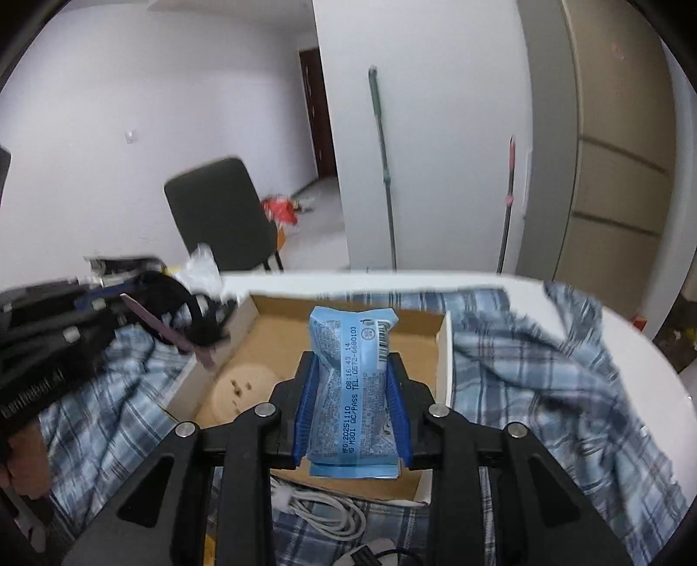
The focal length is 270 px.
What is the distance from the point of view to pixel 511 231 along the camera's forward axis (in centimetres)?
115.2

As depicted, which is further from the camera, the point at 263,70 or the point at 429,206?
the point at 263,70

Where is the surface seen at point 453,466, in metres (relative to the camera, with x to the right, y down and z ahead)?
(0.027, 0.044, 0.053)

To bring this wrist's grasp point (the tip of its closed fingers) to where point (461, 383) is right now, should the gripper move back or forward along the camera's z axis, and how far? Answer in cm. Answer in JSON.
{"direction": "forward", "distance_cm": 10.3}

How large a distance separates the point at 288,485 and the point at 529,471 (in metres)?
0.18

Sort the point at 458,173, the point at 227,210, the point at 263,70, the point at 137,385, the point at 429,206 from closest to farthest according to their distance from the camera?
the point at 137,385, the point at 227,210, the point at 458,173, the point at 429,206, the point at 263,70

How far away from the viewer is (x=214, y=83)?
5.283 ft

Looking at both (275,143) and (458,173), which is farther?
(275,143)

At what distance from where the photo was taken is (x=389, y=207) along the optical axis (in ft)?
4.12

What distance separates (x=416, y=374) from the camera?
0.812ft

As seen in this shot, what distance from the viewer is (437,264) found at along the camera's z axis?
138.5cm

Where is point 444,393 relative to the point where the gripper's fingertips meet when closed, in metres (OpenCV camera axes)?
(0.076, 0.044, 0.061)

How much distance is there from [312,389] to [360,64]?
51.56 inches

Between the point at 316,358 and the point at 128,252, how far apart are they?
1.81 metres

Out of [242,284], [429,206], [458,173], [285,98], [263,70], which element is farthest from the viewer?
[285,98]

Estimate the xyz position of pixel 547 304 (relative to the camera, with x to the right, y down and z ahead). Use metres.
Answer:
(0.283, 0.020, 0.301)

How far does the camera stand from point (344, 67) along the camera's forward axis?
0.90 meters

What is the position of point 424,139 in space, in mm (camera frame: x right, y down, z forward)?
(348, -678, 1026)

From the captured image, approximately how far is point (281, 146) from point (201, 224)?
2448mm

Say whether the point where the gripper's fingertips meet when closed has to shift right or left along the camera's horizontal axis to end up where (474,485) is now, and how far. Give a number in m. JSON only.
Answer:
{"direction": "right", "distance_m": 0.029}

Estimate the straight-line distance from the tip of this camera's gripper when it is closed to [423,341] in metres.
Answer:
0.17

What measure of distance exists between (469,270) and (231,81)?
263.1 centimetres

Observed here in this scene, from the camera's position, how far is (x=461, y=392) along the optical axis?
0.735ft

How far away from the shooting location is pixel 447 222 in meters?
1.23

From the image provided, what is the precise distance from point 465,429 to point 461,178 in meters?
1.26

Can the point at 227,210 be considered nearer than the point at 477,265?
Yes

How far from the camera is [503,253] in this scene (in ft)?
3.01
